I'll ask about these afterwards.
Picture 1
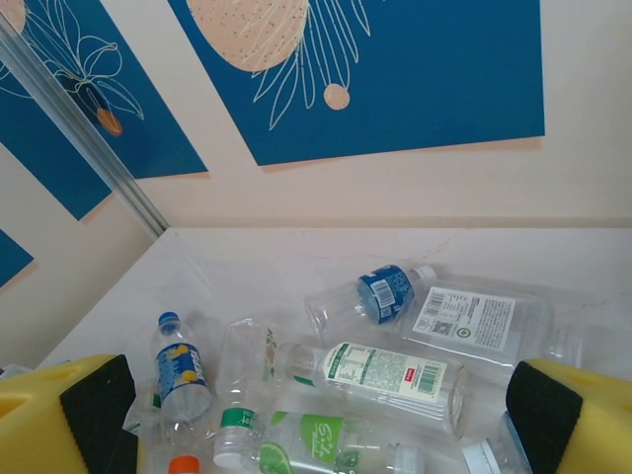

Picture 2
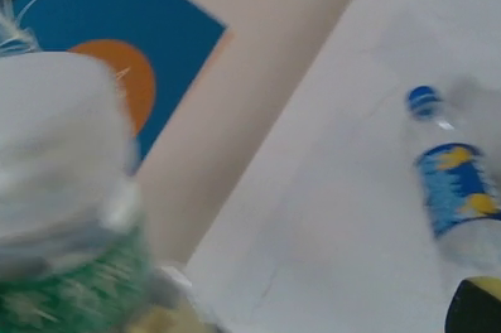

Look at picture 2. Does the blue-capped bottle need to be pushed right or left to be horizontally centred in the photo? left
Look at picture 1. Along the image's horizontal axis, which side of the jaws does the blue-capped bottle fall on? left
